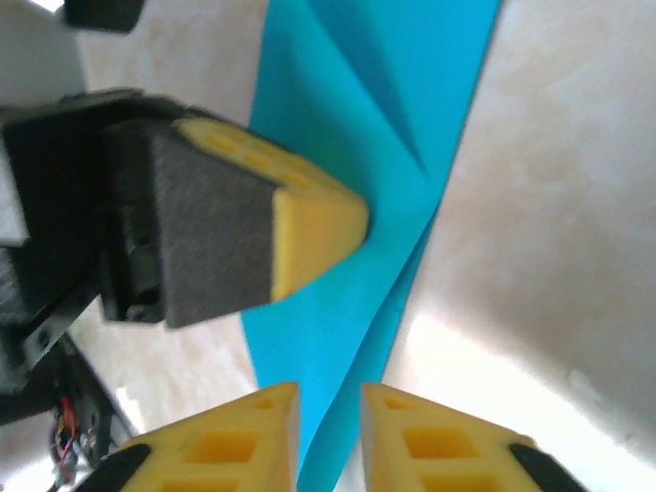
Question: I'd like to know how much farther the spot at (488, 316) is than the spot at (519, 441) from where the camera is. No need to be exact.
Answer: 5 centimetres

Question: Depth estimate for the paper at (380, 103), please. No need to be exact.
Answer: 13 centimetres

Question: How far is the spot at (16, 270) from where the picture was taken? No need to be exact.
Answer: 8 centimetres

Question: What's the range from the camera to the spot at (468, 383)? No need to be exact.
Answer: 12 centimetres

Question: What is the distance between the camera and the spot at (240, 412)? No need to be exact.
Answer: 7 centimetres

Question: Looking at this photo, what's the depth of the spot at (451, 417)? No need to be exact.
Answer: 7 centimetres

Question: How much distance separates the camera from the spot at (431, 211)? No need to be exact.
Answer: 12 centimetres

